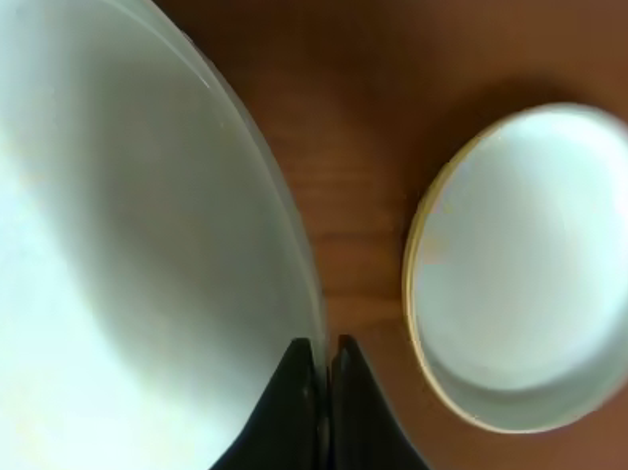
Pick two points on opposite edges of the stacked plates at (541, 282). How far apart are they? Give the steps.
True size ~ 19.2 cm
Opposite edges: (541, 105), (541, 432)
Size in the image = 432 - 105 = 327 px
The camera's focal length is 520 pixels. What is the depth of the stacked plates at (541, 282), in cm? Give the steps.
Distance from the camera = focal length * true size / size in the image = 520 * 19.2 / 327 = 30.5 cm
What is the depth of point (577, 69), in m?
0.320
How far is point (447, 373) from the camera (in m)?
0.286
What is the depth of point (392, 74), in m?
0.273
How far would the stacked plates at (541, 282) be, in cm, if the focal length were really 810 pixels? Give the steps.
Distance from the camera = focal length * true size / size in the image = 810 * 19.2 / 327 = 47.6 cm
